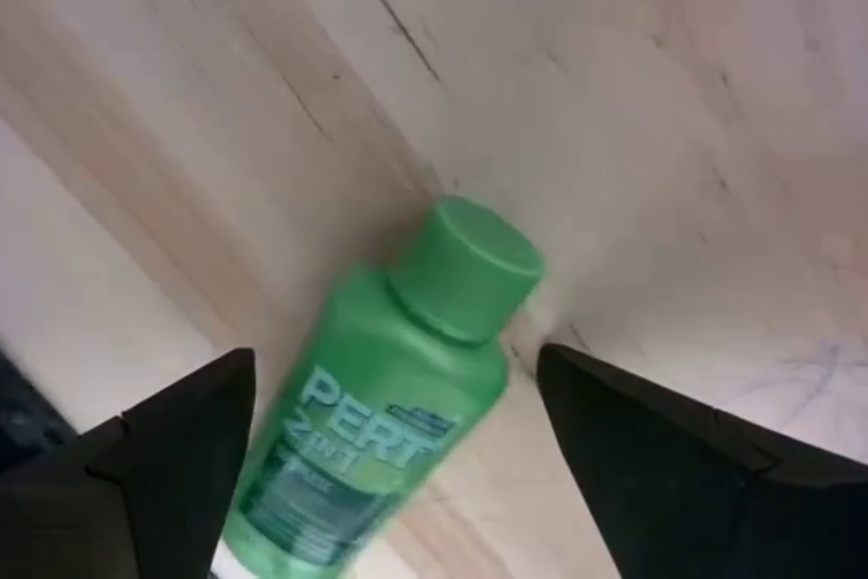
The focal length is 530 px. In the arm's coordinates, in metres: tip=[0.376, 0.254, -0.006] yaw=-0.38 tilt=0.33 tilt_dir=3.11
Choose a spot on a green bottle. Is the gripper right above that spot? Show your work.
Green bottle: pixel (375, 427)
Where the gripper would land: (414, 374)
Error right in the image: about -0.001 m
Error up in the image: about 0.005 m, ignoring height (the point only appears below the landing spot because of the viewpoint)
Image right, in the arm's axes = (cos(yaw), sin(yaw)) = (cos(-0.38), sin(-0.38)) = (0.929, -0.371)
Image up, in the arm's axes = (-sin(yaw), cos(yaw)) = (0.371, 0.929)
Move = error right * image right + error up * image up = -0.001 * (0.929, -0.371) + 0.005 * (0.371, 0.929) = (0.001, 0.005) m
New position = tip + move = (0.376, 0.254) + (0.001, 0.005) = (0.377, 0.259) m
Distance to move = sqrt(0.001^2 + 0.005^2) = 0.005 m
Lined up (within 0.02 m)? 0.005 < 0.02, so yes
